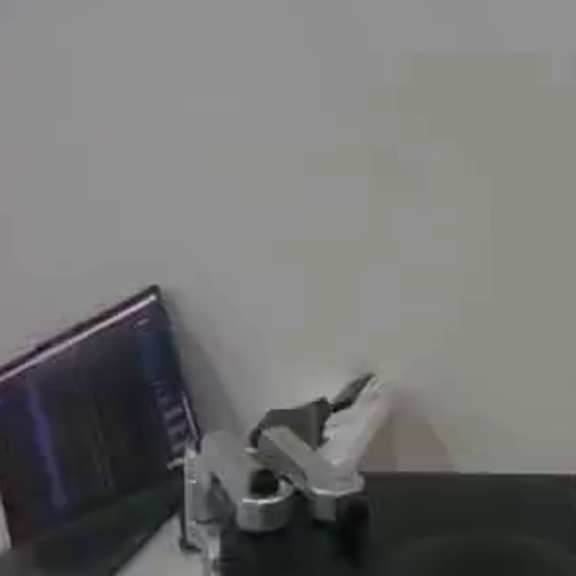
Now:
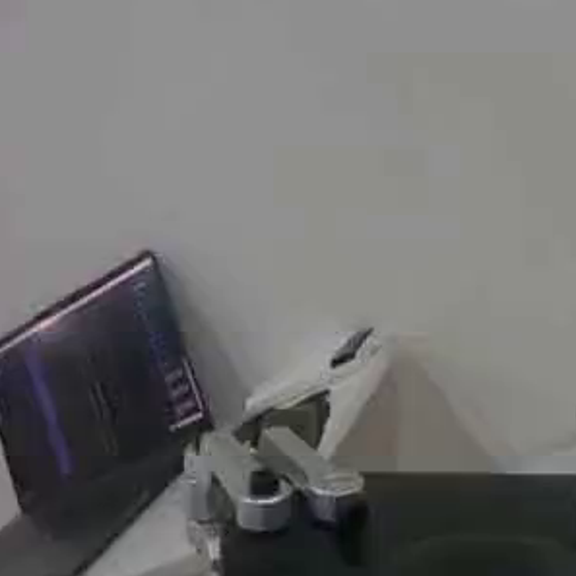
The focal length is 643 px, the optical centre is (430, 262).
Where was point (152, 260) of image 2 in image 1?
[156, 296]
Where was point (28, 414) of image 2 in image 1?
[24, 443]
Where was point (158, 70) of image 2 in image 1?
[172, 111]
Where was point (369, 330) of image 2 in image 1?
[368, 377]
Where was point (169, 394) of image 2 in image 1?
[167, 431]
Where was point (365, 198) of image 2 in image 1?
[371, 244]
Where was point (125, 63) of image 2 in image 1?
[140, 102]
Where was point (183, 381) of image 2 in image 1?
[181, 418]
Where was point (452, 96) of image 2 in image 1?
[461, 148]
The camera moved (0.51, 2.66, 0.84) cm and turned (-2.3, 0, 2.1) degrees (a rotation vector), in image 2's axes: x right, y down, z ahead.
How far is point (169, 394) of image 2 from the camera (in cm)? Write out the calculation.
Match in image 1: (167, 431)
Lens distortion: small
Without the rotation = (167, 431) rotated by (2.3, 0, -2.1) degrees = (175, 413)
Shift in y = 413 - 394 = 19 px
Pixels from centre = 413 - 262 = 151 px
Depth = (focal length * move down - pixels from centre * move ahead) / shift = (643 * 2.66 - 151 * 0.84) / 19 = (1710.38 - 126.84) / 19 = 1583.54 / 19 = 83.3 cm
